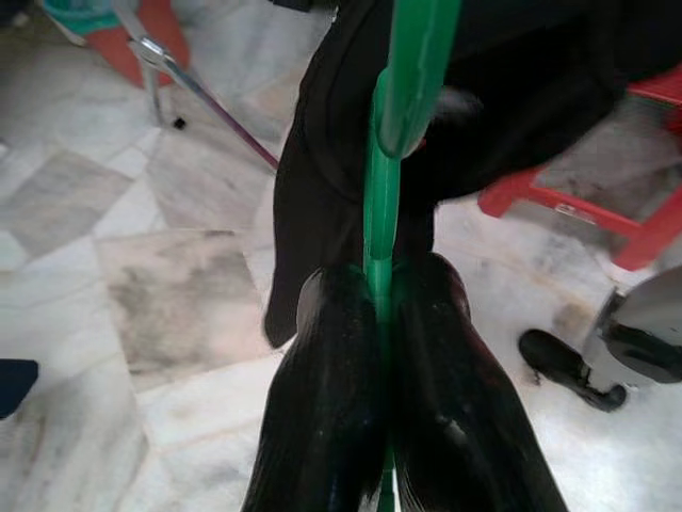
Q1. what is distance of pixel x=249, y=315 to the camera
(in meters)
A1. It's 0.883 m away.

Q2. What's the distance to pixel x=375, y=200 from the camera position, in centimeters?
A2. Depth: 7.9 cm.

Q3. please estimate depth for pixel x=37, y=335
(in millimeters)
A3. It's 924 mm away.

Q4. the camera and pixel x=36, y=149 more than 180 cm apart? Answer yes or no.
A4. no

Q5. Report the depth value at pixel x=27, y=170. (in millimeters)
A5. The depth is 1067 mm.

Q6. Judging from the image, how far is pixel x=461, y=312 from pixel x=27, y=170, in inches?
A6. approx 51.5 in

